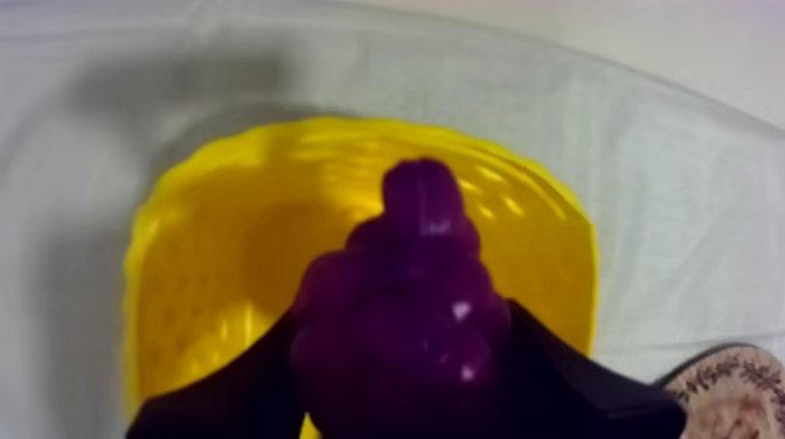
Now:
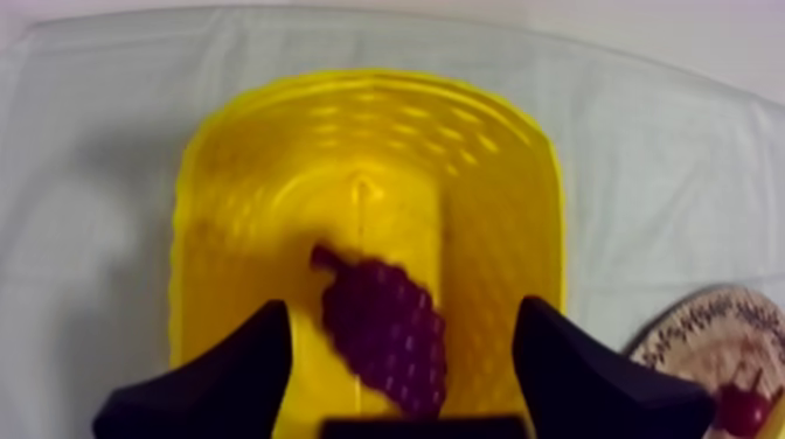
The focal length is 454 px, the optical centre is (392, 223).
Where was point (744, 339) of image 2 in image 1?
[745, 397]
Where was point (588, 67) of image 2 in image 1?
[623, 96]
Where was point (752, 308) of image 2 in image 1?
[758, 368]
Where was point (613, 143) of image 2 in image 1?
[642, 186]
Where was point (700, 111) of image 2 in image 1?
[733, 153]
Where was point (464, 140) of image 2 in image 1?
[483, 195]
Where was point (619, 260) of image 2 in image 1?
[632, 318]
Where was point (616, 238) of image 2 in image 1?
[632, 294]
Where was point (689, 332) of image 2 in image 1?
[693, 393]
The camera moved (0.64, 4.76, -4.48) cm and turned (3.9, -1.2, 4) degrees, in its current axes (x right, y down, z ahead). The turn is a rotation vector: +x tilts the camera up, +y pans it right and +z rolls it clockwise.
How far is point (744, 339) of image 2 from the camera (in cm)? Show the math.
In image 1: (745, 397)
Lens distortion: too large to triangulate
Estimated depth ≈ 33.3 cm
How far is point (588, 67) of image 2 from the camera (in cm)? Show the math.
In image 1: (623, 96)
Lens distortion: too large to triangulate
Estimated depth ≈ 35.3 cm
